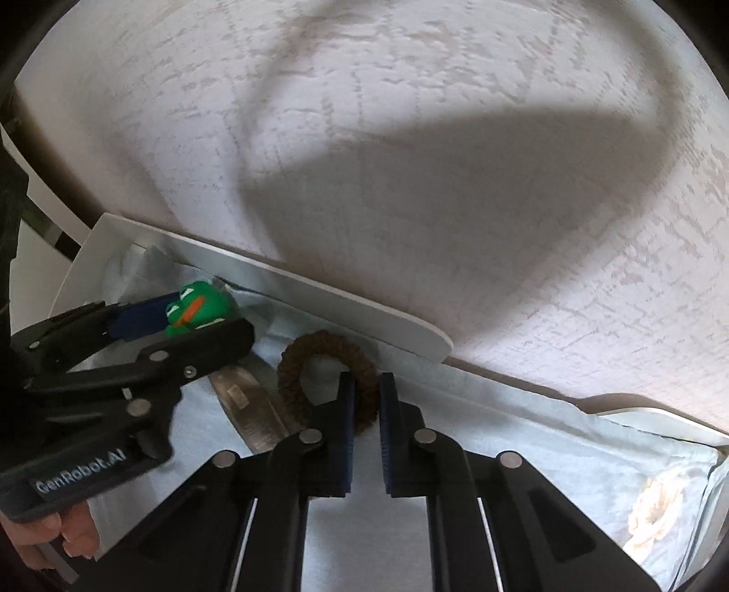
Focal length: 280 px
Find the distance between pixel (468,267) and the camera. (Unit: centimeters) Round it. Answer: 7cm
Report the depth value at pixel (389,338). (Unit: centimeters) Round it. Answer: 13cm
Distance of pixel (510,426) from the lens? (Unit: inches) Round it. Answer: 4in
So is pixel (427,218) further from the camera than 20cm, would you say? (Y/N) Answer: N
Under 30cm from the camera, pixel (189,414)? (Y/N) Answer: Y
